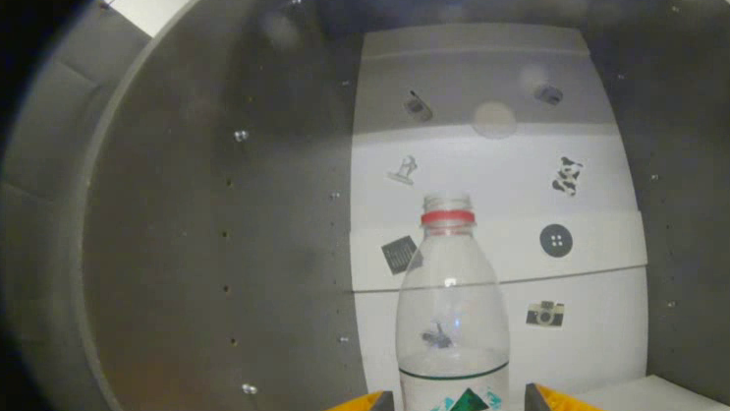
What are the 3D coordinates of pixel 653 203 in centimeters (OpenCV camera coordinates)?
(30.0, -1.2, 22.8)

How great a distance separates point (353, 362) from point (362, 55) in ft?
1.542

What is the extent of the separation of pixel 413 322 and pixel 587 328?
25.1 cm

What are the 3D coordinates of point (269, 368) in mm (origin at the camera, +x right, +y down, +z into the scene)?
(-68, 109, 167)

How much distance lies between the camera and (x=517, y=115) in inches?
13.19

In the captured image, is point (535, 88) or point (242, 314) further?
point (535, 88)

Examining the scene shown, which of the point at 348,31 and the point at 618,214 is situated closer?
the point at 618,214

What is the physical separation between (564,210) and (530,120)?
0.135m

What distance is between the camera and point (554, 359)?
24.9 cm

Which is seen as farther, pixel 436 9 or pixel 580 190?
pixel 436 9

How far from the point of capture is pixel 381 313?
321mm

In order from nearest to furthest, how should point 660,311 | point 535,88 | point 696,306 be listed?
point 696,306, point 660,311, point 535,88

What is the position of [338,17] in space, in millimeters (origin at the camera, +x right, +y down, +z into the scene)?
(-56, -270, 337)

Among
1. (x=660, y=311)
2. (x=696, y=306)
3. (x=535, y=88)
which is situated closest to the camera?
(x=696, y=306)

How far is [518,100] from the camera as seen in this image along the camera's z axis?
342 mm

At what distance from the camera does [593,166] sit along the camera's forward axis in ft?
0.945

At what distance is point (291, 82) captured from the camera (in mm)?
241

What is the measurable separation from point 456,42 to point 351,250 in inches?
14.40

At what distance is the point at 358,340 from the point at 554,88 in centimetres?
43.3

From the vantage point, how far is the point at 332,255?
30.0 cm

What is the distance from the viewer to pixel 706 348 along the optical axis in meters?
0.117

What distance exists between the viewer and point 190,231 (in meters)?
0.135

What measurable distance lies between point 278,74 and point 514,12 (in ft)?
1.265
